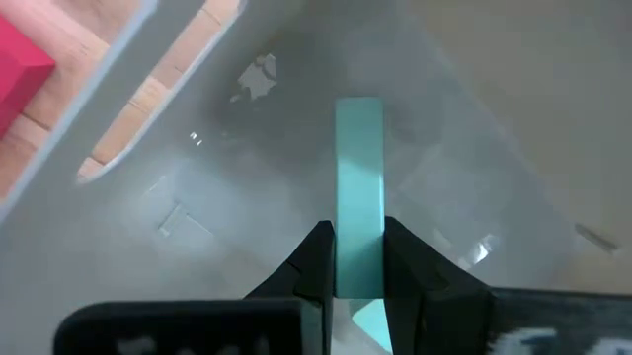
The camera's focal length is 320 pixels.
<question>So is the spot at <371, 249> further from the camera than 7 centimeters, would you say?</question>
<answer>yes</answer>
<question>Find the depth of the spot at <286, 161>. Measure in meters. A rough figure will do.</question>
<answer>0.14 meters</answer>
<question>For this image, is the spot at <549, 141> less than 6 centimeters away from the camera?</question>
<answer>no</answer>
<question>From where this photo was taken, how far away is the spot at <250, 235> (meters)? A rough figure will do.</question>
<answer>0.16 meters</answer>
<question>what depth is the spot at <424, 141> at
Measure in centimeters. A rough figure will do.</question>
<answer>14 centimeters</answer>
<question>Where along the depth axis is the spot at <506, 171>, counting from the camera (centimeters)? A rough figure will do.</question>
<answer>15 centimeters</answer>
